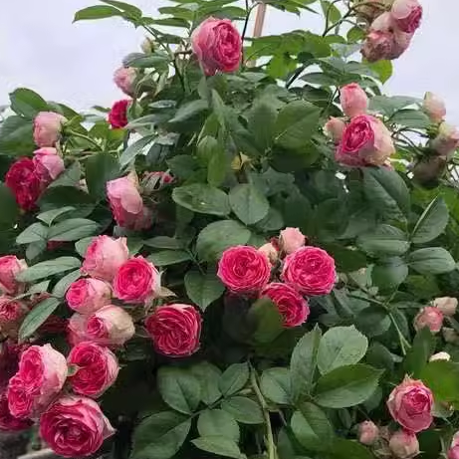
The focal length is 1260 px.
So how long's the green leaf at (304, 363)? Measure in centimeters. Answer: 6.1 cm
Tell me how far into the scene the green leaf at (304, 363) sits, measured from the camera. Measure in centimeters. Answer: 100.7 cm
